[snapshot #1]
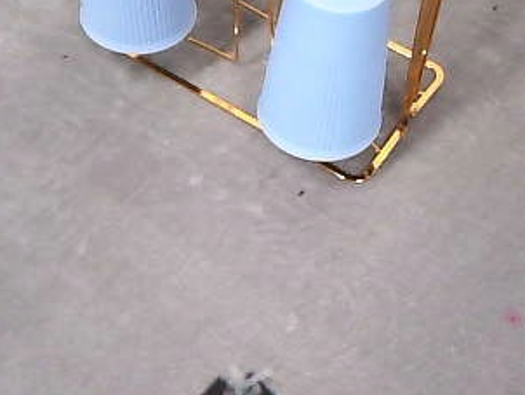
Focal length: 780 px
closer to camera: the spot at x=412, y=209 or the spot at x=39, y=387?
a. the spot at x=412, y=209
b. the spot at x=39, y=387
b. the spot at x=39, y=387
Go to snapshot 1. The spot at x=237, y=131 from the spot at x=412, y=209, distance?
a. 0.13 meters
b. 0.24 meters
a. 0.13 meters
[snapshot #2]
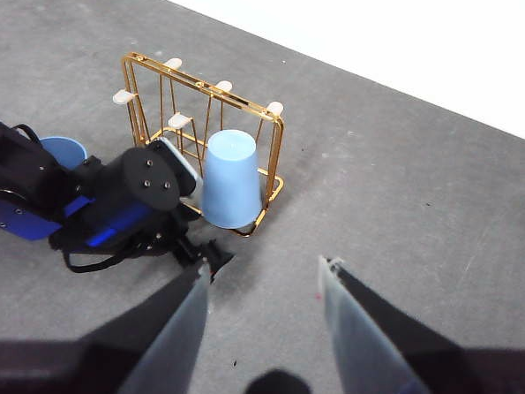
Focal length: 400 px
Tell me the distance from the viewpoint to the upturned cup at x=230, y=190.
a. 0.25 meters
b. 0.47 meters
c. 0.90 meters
b. 0.47 meters
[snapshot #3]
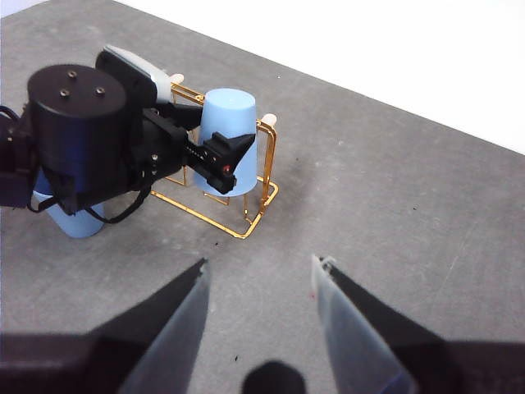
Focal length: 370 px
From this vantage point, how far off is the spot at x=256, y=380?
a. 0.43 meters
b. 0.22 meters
a. 0.43 meters
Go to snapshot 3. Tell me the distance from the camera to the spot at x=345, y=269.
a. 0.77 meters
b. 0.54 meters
b. 0.54 meters
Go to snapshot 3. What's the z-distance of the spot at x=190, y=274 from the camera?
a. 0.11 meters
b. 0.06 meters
a. 0.11 meters
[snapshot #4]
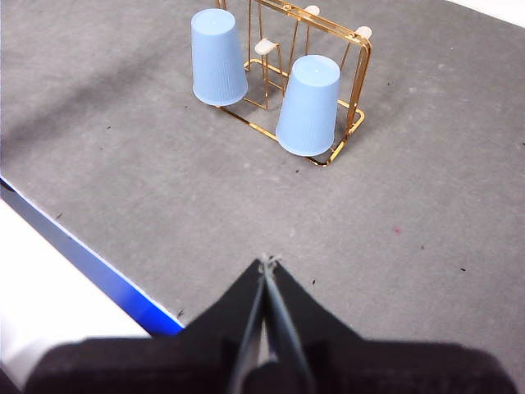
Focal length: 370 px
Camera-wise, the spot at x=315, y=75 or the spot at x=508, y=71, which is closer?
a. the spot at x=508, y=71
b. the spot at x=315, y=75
b. the spot at x=315, y=75
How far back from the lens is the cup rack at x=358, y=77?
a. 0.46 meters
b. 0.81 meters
a. 0.46 meters
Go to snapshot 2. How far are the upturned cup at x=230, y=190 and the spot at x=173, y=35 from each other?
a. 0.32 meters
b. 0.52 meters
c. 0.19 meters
b. 0.52 meters
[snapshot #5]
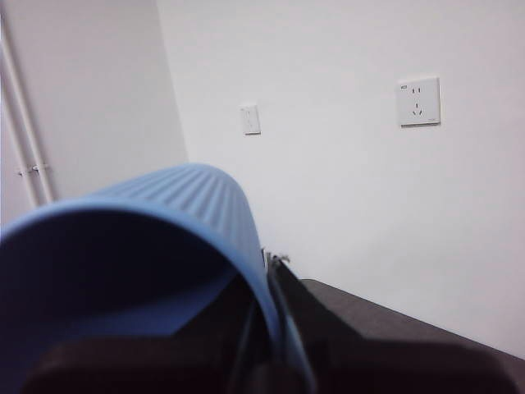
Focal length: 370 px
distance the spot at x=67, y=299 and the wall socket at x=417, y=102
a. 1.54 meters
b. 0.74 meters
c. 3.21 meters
b. 0.74 meters
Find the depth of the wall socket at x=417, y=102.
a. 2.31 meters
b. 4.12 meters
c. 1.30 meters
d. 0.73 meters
d. 0.73 meters
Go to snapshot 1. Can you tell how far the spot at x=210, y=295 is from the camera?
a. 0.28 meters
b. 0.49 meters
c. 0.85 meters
b. 0.49 meters
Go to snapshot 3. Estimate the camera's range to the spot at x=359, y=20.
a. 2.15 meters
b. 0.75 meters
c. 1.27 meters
b. 0.75 meters
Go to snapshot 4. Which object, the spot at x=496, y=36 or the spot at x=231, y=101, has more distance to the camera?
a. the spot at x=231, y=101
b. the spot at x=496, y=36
b. the spot at x=496, y=36
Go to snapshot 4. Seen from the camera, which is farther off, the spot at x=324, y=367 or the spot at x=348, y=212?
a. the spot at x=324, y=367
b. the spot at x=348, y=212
b. the spot at x=348, y=212
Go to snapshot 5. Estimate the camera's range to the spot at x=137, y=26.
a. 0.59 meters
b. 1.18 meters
b. 1.18 meters
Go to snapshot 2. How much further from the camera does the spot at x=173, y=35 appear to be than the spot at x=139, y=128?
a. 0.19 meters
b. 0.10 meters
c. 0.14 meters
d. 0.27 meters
d. 0.27 meters
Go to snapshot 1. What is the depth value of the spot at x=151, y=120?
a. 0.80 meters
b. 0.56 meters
b. 0.56 meters
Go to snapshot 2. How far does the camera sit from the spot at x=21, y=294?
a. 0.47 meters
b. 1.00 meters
a. 0.47 meters
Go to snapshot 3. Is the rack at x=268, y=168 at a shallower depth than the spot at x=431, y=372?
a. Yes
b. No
b. No
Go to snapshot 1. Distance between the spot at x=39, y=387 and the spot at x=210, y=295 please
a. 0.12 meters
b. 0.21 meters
a. 0.12 meters
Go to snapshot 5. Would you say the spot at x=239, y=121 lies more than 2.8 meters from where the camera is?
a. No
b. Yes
a. No
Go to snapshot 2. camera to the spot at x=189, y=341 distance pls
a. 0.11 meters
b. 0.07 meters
a. 0.11 meters
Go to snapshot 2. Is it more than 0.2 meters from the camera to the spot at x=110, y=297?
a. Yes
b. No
a. Yes
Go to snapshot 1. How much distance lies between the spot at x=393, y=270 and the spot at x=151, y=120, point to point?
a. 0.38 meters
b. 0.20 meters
b. 0.20 meters
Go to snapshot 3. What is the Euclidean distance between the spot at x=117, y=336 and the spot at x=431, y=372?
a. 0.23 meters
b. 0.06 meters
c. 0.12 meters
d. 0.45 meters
b. 0.06 meters
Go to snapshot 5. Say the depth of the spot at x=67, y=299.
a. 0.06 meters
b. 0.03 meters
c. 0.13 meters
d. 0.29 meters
c. 0.13 meters
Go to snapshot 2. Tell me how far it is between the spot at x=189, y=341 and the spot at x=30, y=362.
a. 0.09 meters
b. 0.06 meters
b. 0.06 meters
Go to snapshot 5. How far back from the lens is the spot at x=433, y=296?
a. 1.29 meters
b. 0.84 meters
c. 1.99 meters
b. 0.84 meters
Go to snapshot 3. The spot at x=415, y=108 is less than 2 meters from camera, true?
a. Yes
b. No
a. Yes
